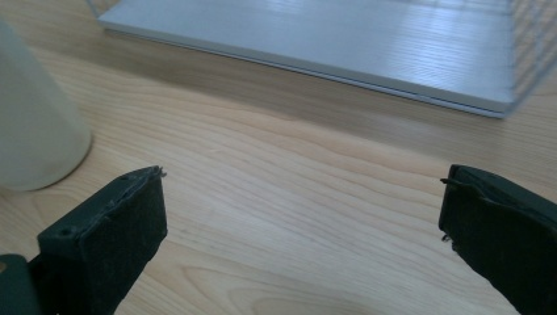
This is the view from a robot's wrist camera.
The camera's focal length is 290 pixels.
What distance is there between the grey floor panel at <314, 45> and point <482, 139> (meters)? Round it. 0.15
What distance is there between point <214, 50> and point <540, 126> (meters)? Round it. 0.27
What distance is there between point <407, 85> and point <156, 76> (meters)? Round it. 0.22
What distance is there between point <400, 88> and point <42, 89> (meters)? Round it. 0.25
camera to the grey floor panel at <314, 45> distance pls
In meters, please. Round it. 0.25
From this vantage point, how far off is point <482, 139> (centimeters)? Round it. 20
